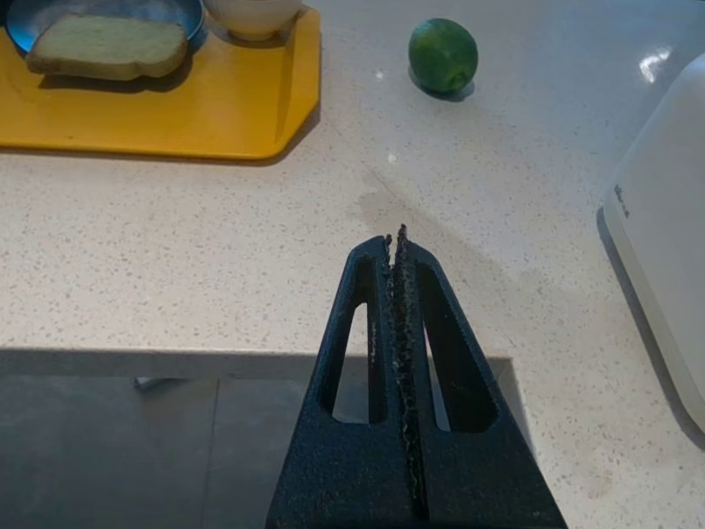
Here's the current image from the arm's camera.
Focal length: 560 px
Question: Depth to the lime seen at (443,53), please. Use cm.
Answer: approx. 55.3 centimeters

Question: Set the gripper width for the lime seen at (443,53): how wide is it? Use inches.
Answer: approx. 2.9 inches

